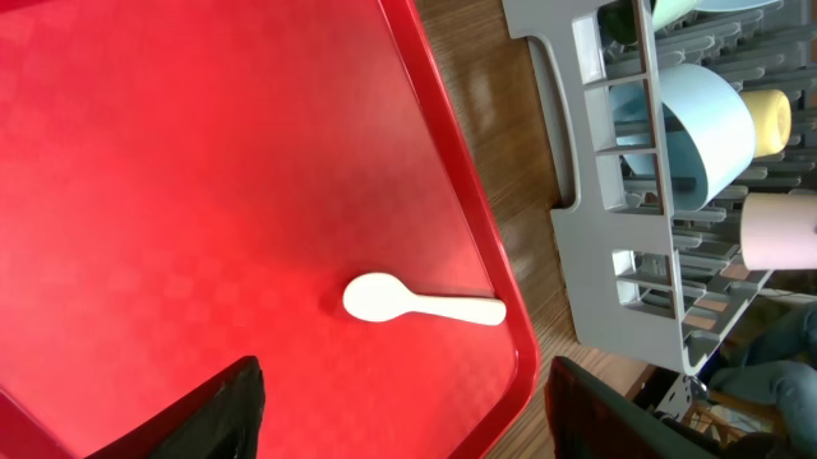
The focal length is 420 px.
By how much, and which way, is the white spoon @ (421, 304) off to the side of the gripper (m)?
=> 0.010m to the right
how far do the fingers have to go forward to get to the white spoon @ (421, 304)
Answer in m.
=> 0.177m
